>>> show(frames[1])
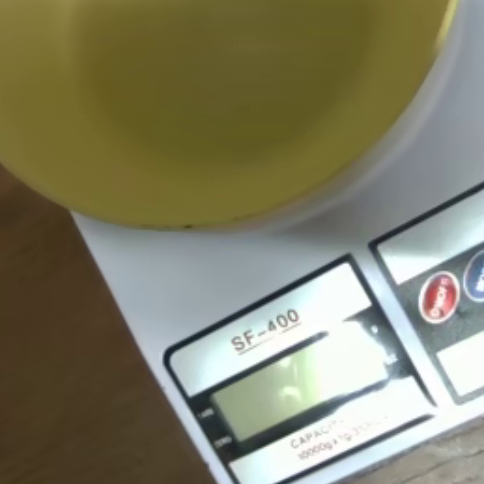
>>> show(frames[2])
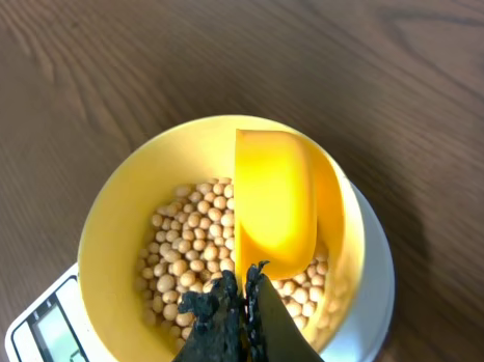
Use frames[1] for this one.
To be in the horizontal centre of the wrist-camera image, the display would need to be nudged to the left.
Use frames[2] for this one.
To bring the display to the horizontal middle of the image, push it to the right.
